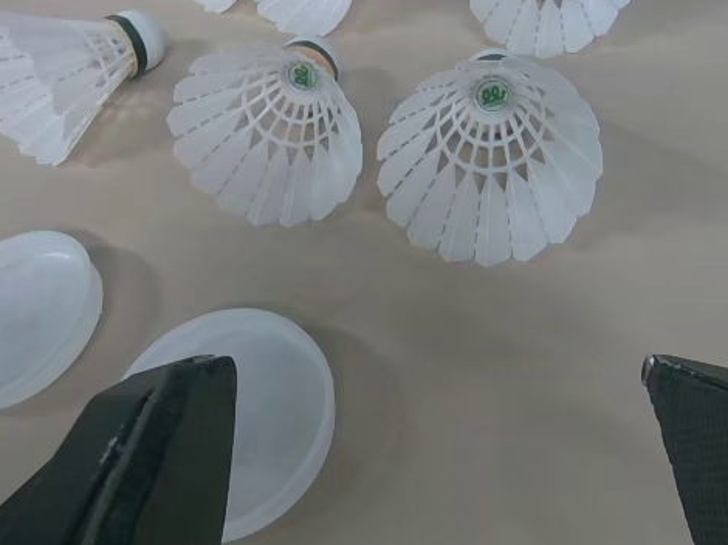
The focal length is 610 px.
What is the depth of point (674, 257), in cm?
16.0
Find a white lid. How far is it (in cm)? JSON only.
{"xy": [285, 406], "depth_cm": 15.0}
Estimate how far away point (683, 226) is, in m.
0.166
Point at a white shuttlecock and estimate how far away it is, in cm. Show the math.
Location: (45, 73)
Edge pixels: (56, 164), (57, 19)
Span in the image = √((57 - 56)² + (164 - 19)²) = 145 px
Actual span ≈ 5.8 cm
Distance = focal length × actual span / span in the image = 610 × 5.8 / 145 = 24.4 cm
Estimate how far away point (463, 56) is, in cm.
22.5
